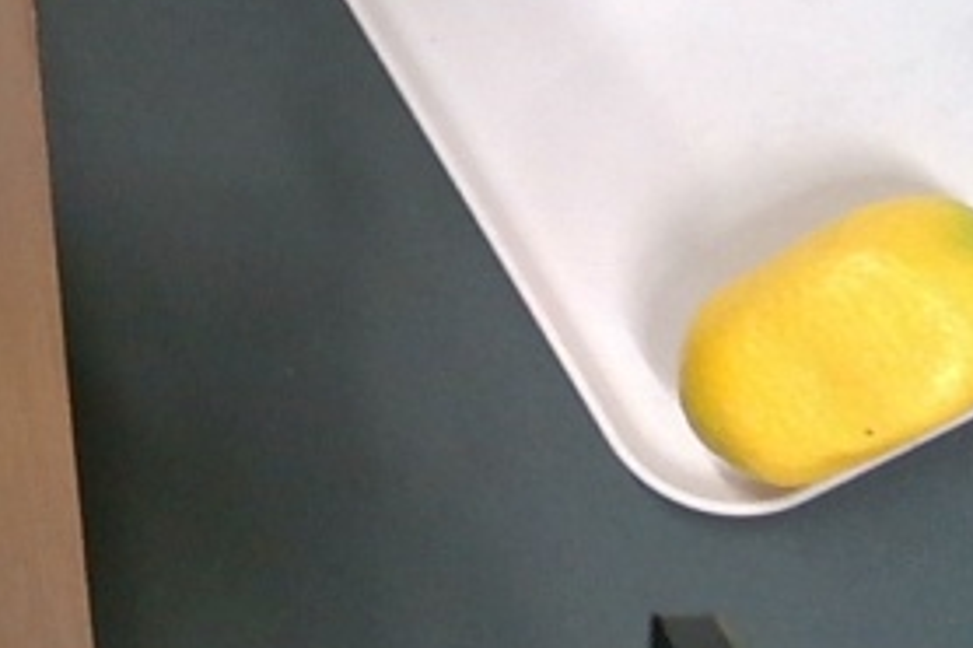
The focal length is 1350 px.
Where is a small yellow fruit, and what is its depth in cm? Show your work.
Pixel: (873, 331)
Edges: (807, 235), (915, 436)
Apparent size = √((915 − 807)² + (436 − 235)²) = 228 px
True size ≈ 4.9 cm
Depth = focal length × true size / apparent size = 1350 × 4.9 / 228 = 29.0 cm
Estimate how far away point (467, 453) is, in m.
0.376
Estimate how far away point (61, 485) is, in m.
0.219
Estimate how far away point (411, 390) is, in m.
0.380
